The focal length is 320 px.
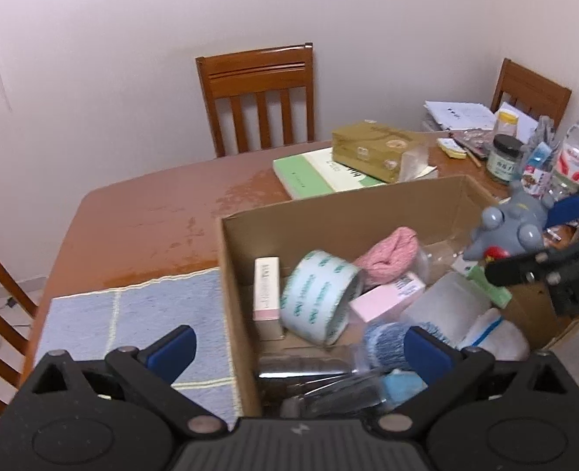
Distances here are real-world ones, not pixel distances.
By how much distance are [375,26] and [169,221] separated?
3.387ft

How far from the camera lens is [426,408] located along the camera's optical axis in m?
0.061

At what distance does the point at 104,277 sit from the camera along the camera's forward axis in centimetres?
40.3

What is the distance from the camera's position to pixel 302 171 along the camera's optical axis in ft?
1.726

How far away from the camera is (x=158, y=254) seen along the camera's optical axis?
43.1cm

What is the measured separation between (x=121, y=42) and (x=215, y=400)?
1109 mm

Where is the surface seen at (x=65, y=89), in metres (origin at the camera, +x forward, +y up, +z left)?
(0.870, 0.536, 0.806)

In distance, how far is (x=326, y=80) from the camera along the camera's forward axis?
1106mm

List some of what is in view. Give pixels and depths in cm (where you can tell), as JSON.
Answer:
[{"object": "sock", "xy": [389, 256], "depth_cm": 30.2}, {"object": "tape roll", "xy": [319, 297], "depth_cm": 26.1}, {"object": "jar", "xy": [344, 396], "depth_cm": 22.2}, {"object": "cardboard box", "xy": [234, 308]}]

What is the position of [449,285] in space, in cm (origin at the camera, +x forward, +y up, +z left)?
(30.4, -5.0, -16.6)

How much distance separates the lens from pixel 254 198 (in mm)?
518

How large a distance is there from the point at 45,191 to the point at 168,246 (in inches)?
43.41

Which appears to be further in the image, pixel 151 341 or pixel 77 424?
pixel 151 341

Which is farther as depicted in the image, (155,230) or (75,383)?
(155,230)

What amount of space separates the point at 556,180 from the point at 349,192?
1.182 feet

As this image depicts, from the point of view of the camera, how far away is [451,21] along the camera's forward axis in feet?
3.247

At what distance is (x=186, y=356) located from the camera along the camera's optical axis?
4.90 inches
